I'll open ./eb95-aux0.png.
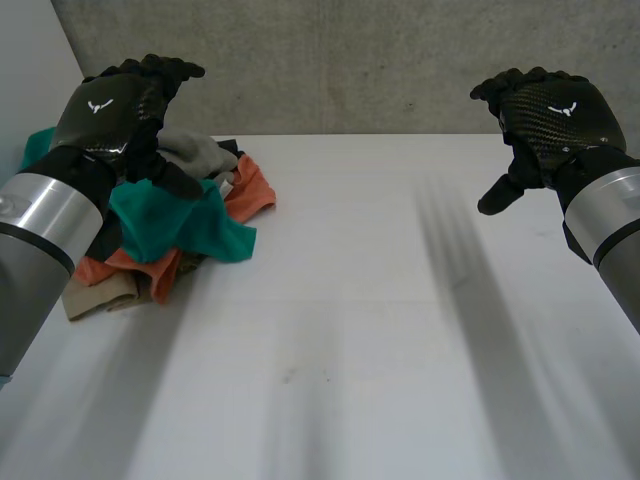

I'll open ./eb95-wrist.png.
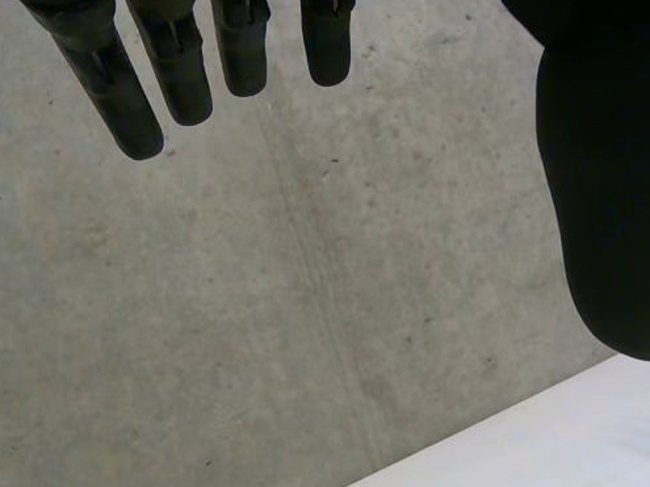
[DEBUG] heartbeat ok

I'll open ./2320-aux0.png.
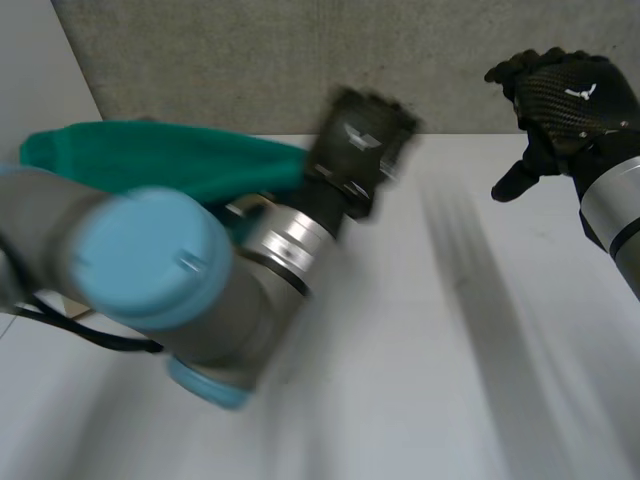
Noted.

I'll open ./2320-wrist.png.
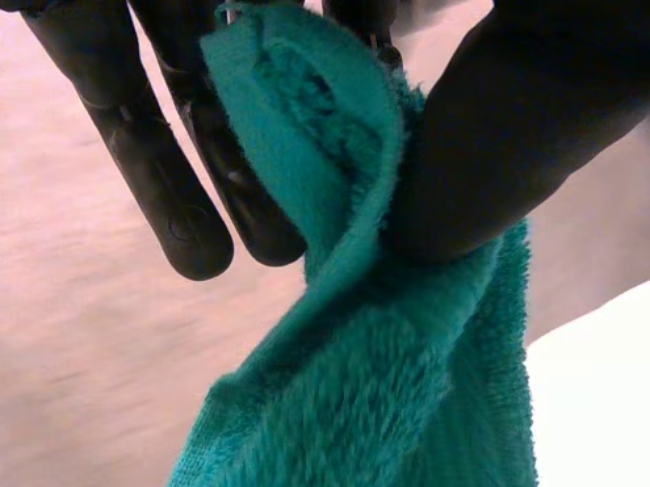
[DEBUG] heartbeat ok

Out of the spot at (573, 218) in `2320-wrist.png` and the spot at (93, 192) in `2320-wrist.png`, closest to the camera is the spot at (93, 192) in `2320-wrist.png`.
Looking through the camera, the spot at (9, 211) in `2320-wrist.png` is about 65 centimetres away.
